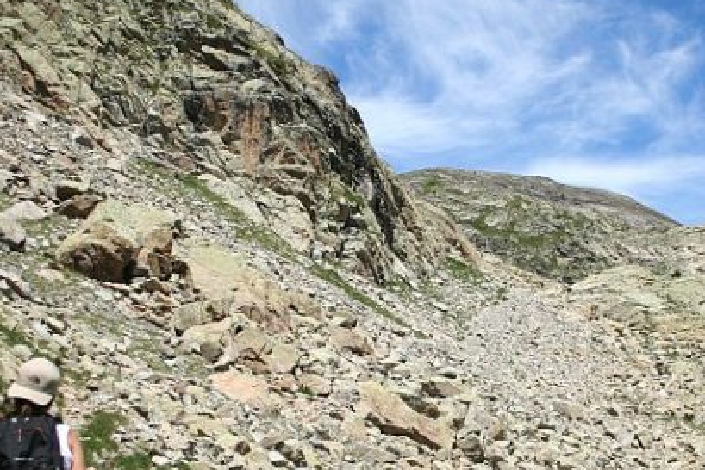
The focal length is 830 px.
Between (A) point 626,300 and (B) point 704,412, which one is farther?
(A) point 626,300

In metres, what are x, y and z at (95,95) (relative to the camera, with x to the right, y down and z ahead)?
(-14.05, -7.51, 48.94)

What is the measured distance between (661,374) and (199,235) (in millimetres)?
30326

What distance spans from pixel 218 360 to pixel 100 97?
2530 cm

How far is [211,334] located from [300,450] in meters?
6.83

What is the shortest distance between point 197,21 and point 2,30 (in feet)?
48.8

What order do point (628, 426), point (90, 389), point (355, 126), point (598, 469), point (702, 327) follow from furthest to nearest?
point (355, 126)
point (702, 327)
point (628, 426)
point (598, 469)
point (90, 389)

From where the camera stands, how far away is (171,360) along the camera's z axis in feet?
93.4

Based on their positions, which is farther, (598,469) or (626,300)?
(626,300)

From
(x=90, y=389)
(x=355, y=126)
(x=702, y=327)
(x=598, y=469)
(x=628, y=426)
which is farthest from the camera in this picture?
(x=355, y=126)

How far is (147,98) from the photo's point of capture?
171 feet

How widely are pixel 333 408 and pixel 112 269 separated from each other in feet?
34.1

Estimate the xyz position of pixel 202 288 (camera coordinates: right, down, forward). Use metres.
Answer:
(-5.82, 2.20, 33.39)

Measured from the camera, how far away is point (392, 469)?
25.6 meters

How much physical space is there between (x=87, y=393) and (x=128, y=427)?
173 centimetres

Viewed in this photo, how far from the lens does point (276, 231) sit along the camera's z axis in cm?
4859

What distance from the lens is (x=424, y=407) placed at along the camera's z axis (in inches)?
1206

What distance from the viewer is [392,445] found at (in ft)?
89.5

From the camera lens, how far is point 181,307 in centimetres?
3196

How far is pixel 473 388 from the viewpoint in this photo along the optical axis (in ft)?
118

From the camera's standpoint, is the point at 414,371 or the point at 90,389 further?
the point at 414,371

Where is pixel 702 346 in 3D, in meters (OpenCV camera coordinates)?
(23.92, 7.61, 54.19)

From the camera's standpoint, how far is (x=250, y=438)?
2519 cm
